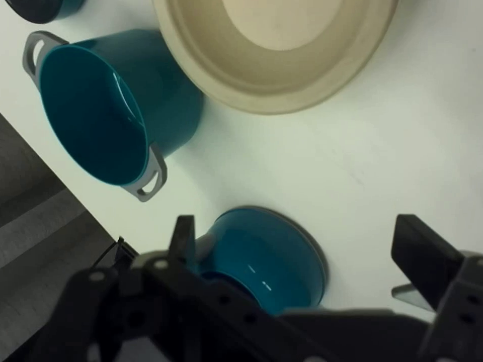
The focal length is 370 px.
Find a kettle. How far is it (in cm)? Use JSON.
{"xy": [268, 256], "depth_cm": 29.9}
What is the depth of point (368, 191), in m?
0.273
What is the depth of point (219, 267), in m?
0.305
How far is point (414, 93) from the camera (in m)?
0.225
